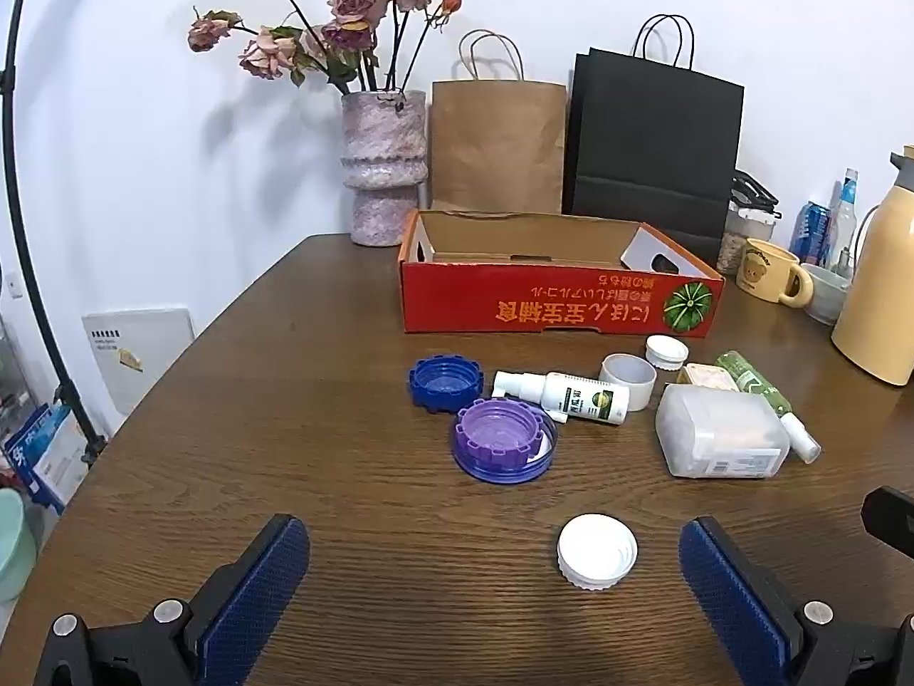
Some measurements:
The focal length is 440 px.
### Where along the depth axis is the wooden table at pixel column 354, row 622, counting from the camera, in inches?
Roughly 7.0 in.

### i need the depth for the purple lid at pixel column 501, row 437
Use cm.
Somewhere near 26.7 cm.

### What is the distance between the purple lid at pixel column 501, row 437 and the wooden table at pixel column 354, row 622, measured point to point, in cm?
It comes to 13.9 cm.

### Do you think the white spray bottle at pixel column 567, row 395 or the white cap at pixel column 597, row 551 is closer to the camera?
The white cap is closer.

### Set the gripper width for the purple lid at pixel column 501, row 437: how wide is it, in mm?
It measures about 68 mm.

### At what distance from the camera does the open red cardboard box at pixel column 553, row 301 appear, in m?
0.395 m or so.

